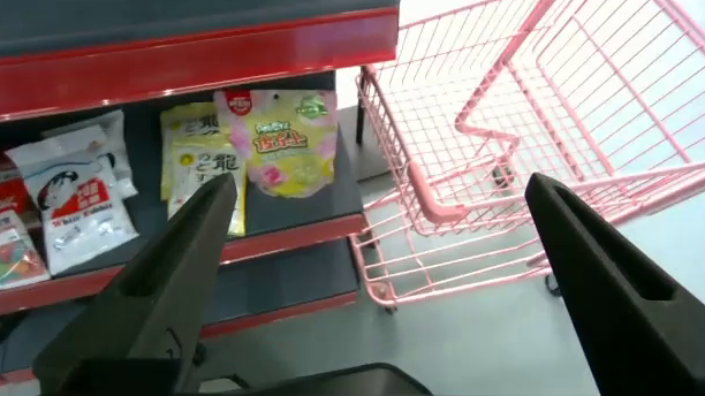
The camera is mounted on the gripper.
the spot at pixel (440, 339) z-depth ... 108.6 centimetres
the spot at pixel (694, 216) distance from viewpoint ... 132.1 centimetres
distance from camera to the spot at pixel (9, 373) ... 90.5 centimetres
measured distance the spot at pixel (343, 145) to the spot at pixel (440, 339) ... 68.2 centimetres
camera-to-spot at pixel (298, 38) distance ... 27.6 centimetres
the spot at pixel (343, 145) camera depth ... 71.4 centimetres
deeper of the spot at pixel (690, 59) and the spot at pixel (410, 292) ... the spot at pixel (690, 59)
